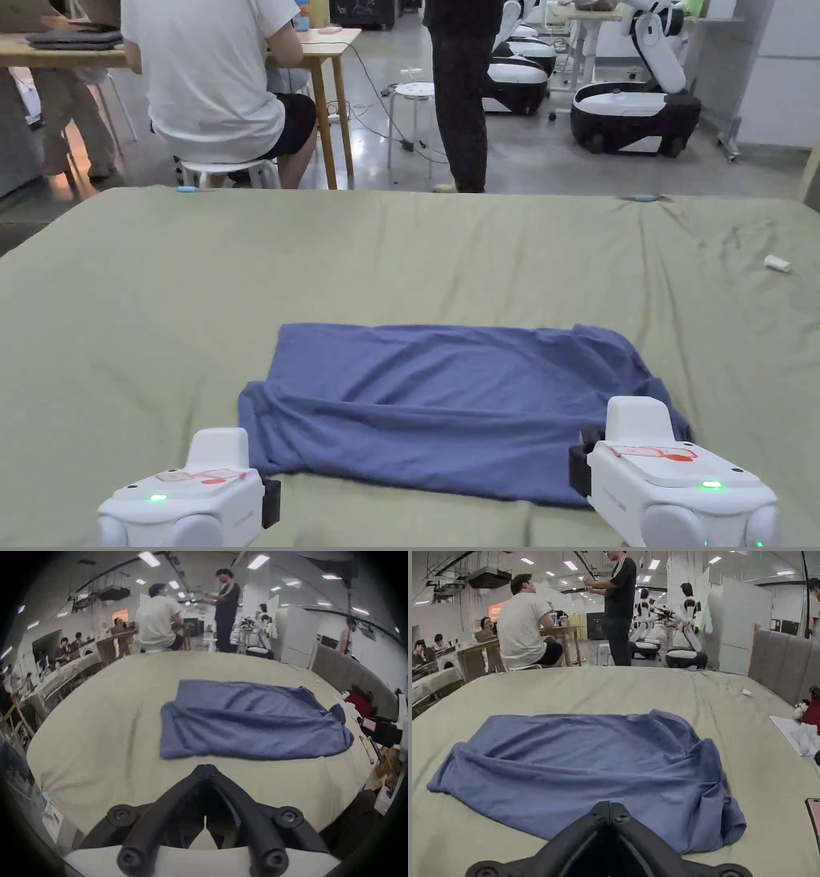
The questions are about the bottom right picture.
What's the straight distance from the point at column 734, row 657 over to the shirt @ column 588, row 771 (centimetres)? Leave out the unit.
331.5
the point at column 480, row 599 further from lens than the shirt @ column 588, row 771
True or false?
true
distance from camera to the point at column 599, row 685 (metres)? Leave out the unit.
0.731
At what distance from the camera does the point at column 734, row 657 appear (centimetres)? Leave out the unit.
257.6
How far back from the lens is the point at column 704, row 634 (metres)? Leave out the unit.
3.138
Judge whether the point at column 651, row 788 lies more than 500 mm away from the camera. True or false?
false
